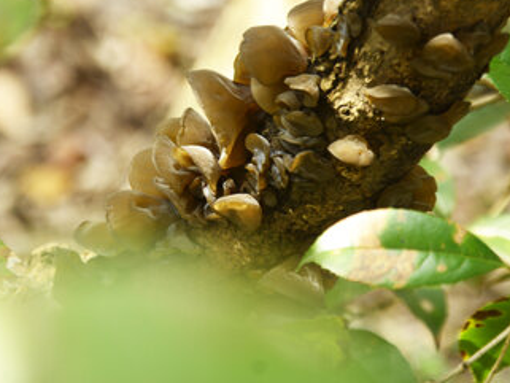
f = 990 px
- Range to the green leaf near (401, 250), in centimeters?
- 37.9 cm
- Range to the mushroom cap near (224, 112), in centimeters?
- 41.4 cm
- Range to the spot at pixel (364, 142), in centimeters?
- 38.2 cm
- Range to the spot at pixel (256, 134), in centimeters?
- 41.2 cm
